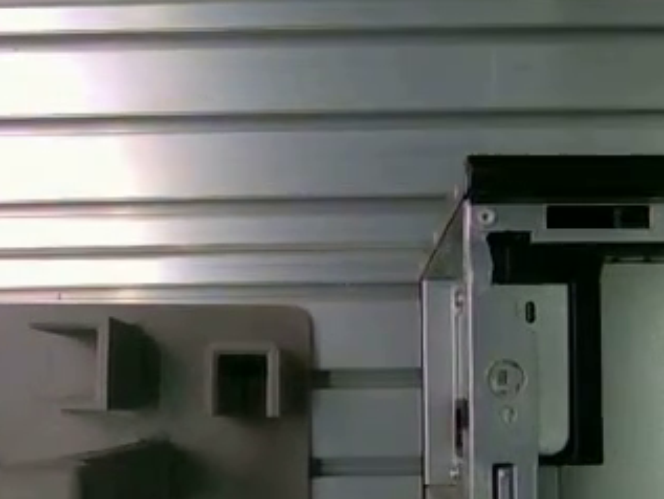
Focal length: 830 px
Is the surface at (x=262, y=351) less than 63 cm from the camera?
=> yes
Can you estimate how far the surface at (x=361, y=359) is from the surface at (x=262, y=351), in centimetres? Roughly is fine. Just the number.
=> 6
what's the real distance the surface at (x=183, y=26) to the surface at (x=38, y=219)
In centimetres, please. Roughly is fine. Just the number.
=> 11
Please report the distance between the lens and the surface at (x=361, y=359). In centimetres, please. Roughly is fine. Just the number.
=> 38
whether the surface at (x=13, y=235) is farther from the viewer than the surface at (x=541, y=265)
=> yes
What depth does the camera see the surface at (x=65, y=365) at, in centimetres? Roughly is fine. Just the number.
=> 37
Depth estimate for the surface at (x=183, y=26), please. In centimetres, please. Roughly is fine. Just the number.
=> 41
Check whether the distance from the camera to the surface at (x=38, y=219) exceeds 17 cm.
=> yes
